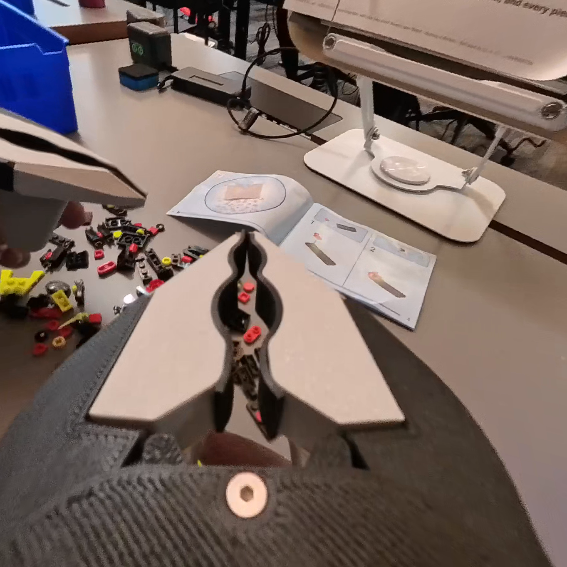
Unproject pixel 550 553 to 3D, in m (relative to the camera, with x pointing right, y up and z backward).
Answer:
(0.138, -0.141, -0.203)

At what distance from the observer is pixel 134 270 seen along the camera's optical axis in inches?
10.69

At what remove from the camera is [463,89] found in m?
0.274

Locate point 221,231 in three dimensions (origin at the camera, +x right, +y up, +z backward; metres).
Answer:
(-0.064, 0.052, -0.322)

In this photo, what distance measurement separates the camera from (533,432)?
0.811 feet

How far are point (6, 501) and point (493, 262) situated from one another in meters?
0.403

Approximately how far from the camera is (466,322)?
30.1cm

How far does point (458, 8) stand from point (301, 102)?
0.328 m

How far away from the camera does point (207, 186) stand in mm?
357

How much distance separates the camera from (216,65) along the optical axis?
24.87 inches

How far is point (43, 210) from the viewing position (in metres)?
0.163

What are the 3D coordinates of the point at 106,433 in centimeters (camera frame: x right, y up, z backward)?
(-3.3, -2.7, -6.0)

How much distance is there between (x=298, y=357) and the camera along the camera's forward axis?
0.079 metres

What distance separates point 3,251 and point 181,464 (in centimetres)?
21.3

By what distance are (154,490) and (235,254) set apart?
78mm

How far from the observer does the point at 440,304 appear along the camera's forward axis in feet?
1.017
